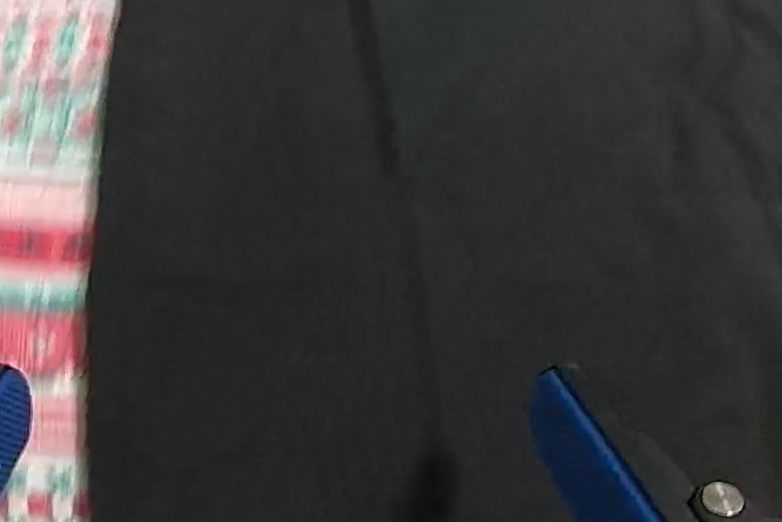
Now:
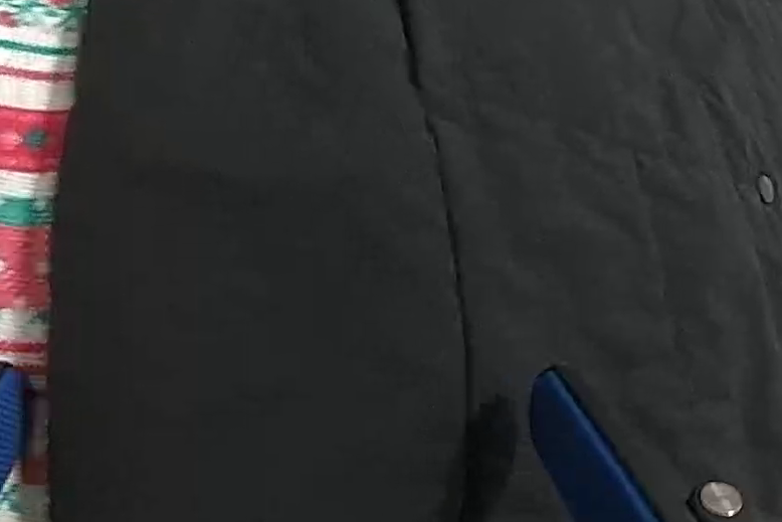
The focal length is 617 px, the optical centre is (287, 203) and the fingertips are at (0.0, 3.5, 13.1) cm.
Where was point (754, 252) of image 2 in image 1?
[777, 273]
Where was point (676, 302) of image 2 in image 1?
[675, 337]
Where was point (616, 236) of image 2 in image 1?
[605, 281]
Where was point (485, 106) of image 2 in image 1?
[463, 177]
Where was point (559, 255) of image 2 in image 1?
[544, 310]
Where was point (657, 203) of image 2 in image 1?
[656, 241]
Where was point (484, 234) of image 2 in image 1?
[456, 303]
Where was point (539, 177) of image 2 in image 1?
[519, 236]
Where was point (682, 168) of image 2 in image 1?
[688, 199]
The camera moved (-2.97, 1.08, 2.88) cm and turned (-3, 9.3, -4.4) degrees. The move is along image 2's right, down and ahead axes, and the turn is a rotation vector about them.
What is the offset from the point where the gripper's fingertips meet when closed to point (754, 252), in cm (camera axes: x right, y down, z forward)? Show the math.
Same point in image 1: (777, 273)
Lens distortion: large, but it mostly cancels out here
With the camera's turn undone = (777, 273) rotated by (3, -9.3, 4.4) degrees = (625, 265)
Disparity in x = 625 - 754 = -129 px
Pixels from centre = 625 - 287 = 338 px
Depth = (focal length * move right - pixels from centre * move ahead) / disparity = (617 * (-2.97) - 338 * 2.88) / (-129) = (-1832.49 - 973.44) / (-129) = -2805.93 / (-129) = 21.8 cm
Right of the camera: about 21.0 cm
Down from the camera: about 2.2 cm
From the fingertips = (right, down, depth) - fingertips = (21.0, 2.2, 21.8) - (0.0, 3.5, 13.1) = (21.0, -1.3, 8.7) cm
Would the fingertips close on that exact spot? no
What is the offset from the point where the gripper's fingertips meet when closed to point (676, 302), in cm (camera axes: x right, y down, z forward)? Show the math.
Same point in image 1: (675, 337)
Lens distortion: large, but it mostly cancels out here
With the camera's turn undone = (675, 337) rotated by (3, -9.3, 4.4) degrees = (535, 317)
Disparity in x = 535 - 676 = -141 px
Pixels from centre = 535 - 287 = 248 px
Depth = (focal length * move right - pixels from centre * move ahead) / disparity = (617 * (-2.97) - 248 * 2.88) / (-141) = (-1832.49 - 714.24) / (-141) = -2546.73 / (-141) = 18.1 cm
Right of the camera: about 13.5 cm
Down from the camera: about 3.4 cm
From the fingertips = (right, down, depth) - fingertips = (13.5, 3.4, 18.1) - (0.0, 3.5, 13.1) = (13.5, -0.1, 5.0) cm
Would the fingertips close on that exact spot? no
